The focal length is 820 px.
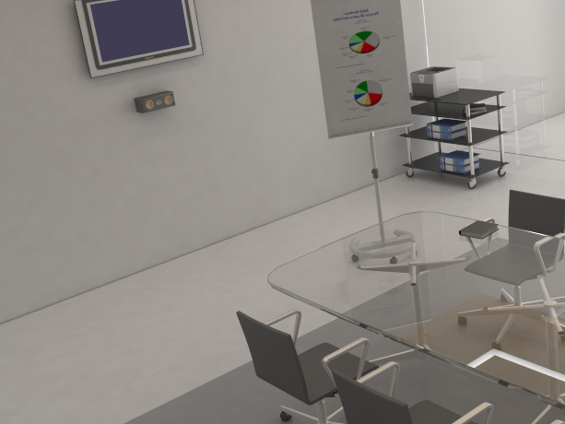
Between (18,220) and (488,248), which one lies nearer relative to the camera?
(488,248)

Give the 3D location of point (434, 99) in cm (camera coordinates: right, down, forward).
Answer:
(149, -111, 792)

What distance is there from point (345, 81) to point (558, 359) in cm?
326

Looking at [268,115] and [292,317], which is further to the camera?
[268,115]

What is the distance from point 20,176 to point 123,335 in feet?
4.82

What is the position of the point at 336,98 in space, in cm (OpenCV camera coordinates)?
(41, -85, 606)

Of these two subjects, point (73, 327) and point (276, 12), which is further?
point (276, 12)

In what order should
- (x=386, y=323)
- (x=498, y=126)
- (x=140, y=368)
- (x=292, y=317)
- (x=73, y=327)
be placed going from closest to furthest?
(x=386, y=323) → (x=140, y=368) → (x=292, y=317) → (x=73, y=327) → (x=498, y=126)

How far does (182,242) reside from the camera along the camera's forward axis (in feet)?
23.7

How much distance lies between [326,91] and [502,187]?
8.32ft

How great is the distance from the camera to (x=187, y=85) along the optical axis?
6976mm

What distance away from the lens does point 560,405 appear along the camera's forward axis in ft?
9.73

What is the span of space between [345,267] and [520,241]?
3.25 ft

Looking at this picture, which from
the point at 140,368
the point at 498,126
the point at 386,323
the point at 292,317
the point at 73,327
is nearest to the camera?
the point at 386,323

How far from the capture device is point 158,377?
5.19 m

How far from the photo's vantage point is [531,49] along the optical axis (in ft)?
24.5

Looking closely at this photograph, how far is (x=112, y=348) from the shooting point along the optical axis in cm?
568

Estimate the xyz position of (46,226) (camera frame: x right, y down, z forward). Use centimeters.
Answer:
(-181, 11, 647)

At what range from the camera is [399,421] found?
120 inches

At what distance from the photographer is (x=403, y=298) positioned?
4.03 meters

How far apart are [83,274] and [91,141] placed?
3.50 feet

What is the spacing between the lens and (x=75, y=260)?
21.8ft

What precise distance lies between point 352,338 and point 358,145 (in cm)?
333
